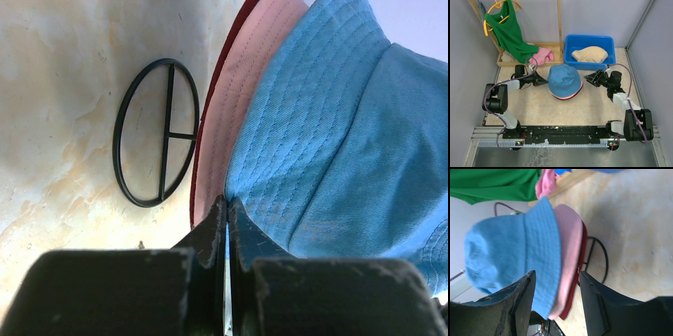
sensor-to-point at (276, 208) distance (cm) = 16.7
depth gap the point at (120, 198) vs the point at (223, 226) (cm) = 12.6
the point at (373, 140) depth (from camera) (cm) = 16.8
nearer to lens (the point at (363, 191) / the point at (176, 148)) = point at (363, 191)
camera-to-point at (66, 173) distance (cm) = 17.1
